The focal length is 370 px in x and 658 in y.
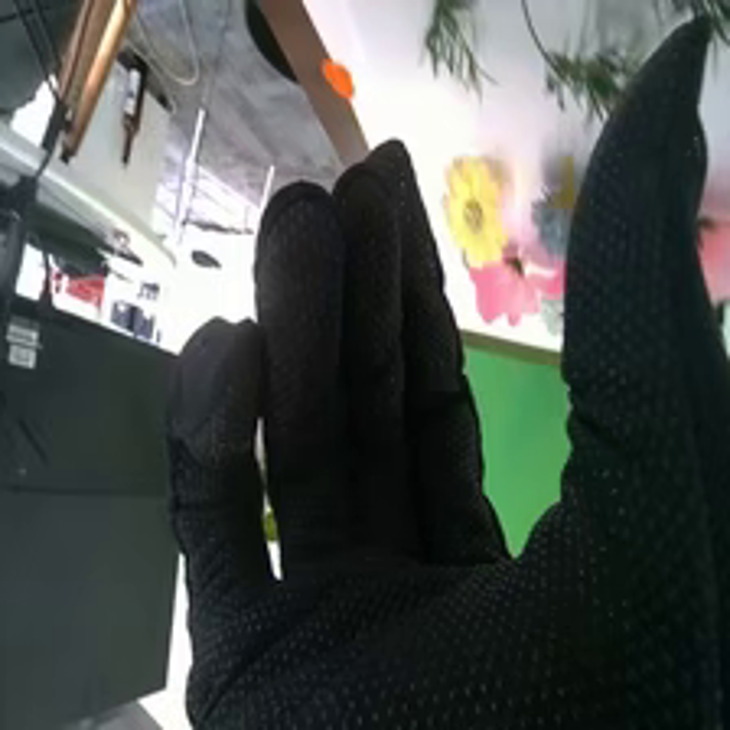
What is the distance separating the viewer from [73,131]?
74.9 cm

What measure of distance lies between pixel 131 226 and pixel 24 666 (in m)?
0.374

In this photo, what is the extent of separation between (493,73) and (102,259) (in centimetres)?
71.3

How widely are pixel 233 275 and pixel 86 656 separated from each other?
2595mm

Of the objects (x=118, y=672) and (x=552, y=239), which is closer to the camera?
(x=552, y=239)

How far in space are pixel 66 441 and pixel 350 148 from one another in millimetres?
567

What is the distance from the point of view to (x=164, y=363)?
2.235 feet

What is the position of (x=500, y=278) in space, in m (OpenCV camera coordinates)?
(0.093, -0.033, 0.259)

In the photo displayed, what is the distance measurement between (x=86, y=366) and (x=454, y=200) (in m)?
0.612

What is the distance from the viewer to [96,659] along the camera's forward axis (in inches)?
22.97

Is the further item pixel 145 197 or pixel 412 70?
pixel 145 197

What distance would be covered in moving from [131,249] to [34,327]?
0.144 metres

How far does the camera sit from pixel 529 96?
16.5cm

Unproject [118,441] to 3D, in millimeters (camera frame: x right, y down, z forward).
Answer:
(-420, 75, 615)

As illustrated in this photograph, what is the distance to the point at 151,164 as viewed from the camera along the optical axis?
7.062 feet

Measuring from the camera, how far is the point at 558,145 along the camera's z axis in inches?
7.01

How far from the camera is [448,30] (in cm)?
15.6

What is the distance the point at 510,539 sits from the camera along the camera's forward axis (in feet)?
4.003

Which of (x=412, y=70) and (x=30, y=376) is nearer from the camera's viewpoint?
(x=412, y=70)

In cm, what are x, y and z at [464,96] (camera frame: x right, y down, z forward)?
(4.6, -7.3, 17.8)

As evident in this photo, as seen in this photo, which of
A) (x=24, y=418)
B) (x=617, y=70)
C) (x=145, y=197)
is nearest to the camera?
(x=617, y=70)

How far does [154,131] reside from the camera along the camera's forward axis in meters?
2.163

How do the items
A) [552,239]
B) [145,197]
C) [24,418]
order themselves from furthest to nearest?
[145,197] > [24,418] > [552,239]
